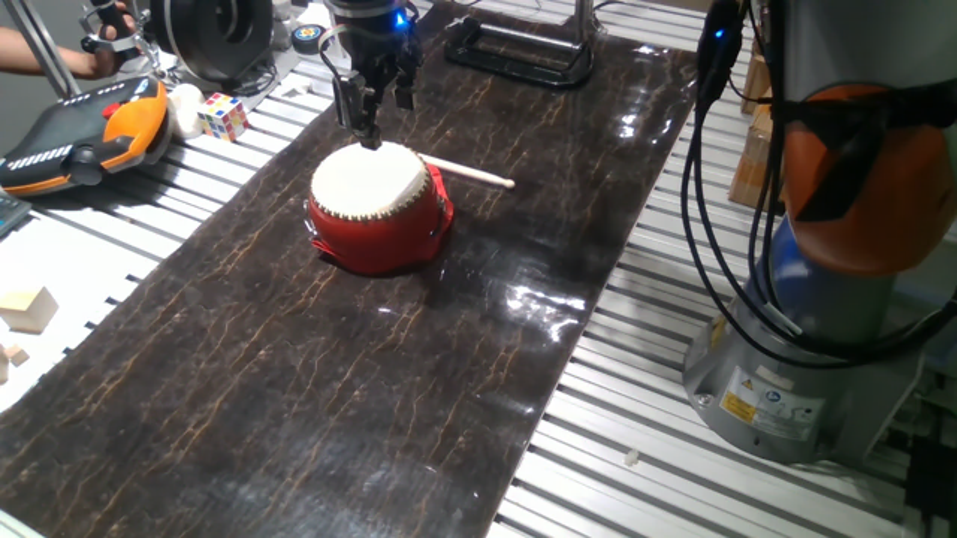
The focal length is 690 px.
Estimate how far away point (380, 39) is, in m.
0.72
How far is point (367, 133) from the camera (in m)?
0.79
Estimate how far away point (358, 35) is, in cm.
71.5
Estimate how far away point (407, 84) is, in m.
0.84
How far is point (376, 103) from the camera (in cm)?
77.1
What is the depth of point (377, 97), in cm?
76.9
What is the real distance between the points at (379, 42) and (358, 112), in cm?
7.8
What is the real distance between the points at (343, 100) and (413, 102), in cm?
13.4
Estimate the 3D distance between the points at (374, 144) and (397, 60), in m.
0.10
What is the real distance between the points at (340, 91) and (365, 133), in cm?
6.5
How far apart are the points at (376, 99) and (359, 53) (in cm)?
5.6
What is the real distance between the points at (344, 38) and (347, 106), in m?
0.07
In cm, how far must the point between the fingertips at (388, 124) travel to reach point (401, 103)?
4.2
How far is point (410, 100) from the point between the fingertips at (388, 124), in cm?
4.4
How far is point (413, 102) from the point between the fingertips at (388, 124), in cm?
4.6
